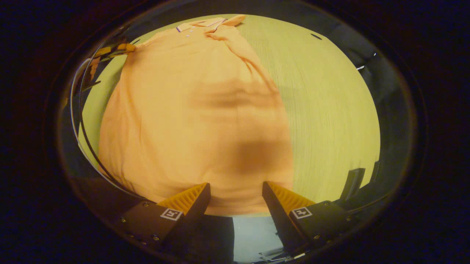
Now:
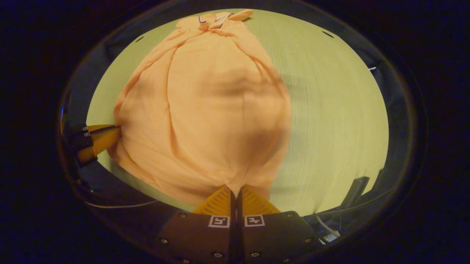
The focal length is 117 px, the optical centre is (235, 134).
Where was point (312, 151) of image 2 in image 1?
[303, 142]
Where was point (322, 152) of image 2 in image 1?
[313, 143]
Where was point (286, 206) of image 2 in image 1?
hidden
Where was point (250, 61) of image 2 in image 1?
[240, 61]
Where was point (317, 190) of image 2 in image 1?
[313, 181]
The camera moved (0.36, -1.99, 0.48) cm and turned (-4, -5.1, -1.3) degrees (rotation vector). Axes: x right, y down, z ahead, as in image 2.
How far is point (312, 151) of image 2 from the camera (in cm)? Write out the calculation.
Same point in image 1: (303, 142)
Lens distortion: too large to triangulate
Estimated depth ≈ 12.2 cm
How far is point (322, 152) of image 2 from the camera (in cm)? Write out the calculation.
Same point in image 1: (313, 143)
Lens distortion: too large to triangulate
Estimated depth ≈ 12.0 cm
